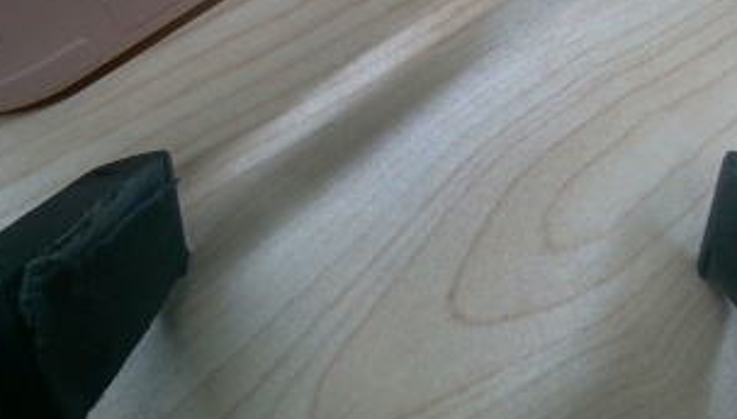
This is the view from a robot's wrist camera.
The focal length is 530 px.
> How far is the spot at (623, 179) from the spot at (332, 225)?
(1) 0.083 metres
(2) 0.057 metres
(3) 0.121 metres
(2)
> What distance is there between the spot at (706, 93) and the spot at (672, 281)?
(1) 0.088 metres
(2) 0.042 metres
(2)
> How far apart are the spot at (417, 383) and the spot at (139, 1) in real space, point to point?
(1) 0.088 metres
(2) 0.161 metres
(1)
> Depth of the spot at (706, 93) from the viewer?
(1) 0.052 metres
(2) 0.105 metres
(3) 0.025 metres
(2)
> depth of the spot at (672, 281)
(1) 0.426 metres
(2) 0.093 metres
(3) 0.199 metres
(2)
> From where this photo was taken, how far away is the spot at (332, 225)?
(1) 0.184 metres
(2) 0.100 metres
(2)
